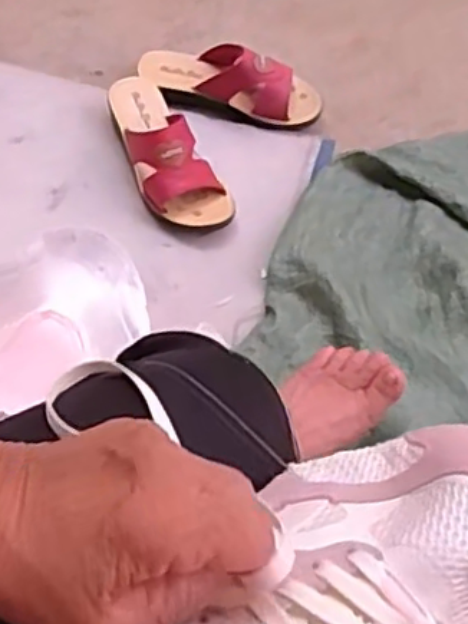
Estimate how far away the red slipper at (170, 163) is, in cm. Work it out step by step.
Edges: (117, 80), (208, 232)
True size across the line of sight: about 20.6 cm
Apparent size = sqrt((208 - 117)^2 + (232 - 80)^2) = 177 px
Focal length: about 830 px
Depth = focal length * true size / apparent size = 830 * 20.6 / 177 = 96.6 cm
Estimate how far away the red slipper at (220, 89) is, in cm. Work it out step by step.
Edges: (139, 59), (322, 109)
True size across the line of sight: about 23.8 cm
Apparent size = sqrt((322 - 139)^2 + (109 - 59)^2) = 190 px
Depth = focal length * true size / apparent size = 830 * 23.8 / 190 = 104.0 cm
